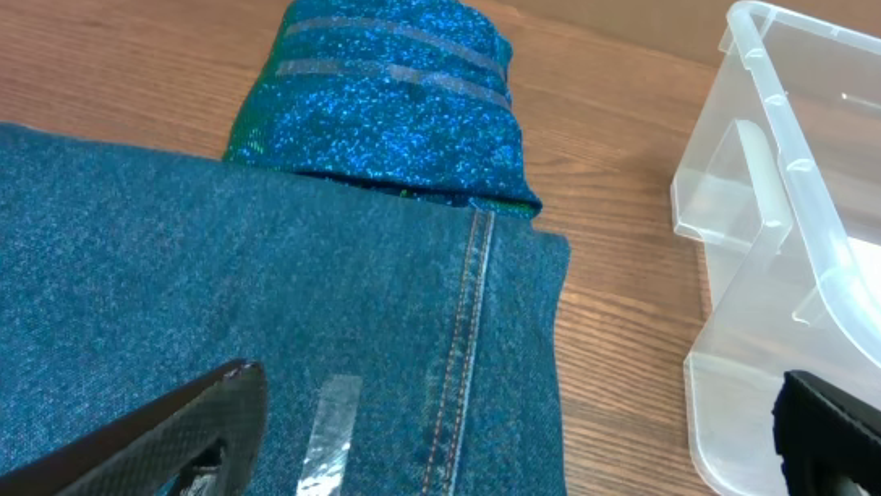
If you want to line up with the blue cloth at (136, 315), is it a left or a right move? Left.
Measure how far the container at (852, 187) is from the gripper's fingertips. Around 391 millimetres.
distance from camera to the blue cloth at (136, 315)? Around 213 millimetres.
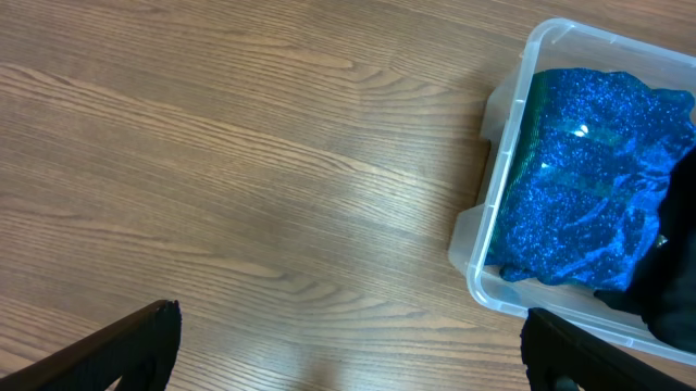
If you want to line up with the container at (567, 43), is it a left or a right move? Right.
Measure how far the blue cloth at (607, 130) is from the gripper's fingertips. Around 343 millimetres.
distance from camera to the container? Around 337 millimetres.
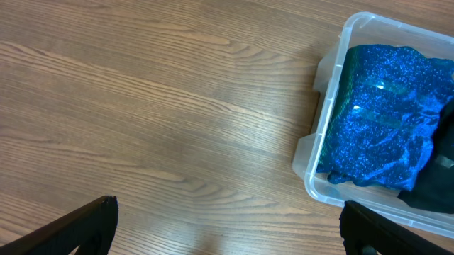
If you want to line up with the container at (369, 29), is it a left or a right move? Right.
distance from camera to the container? Around 338 millimetres.
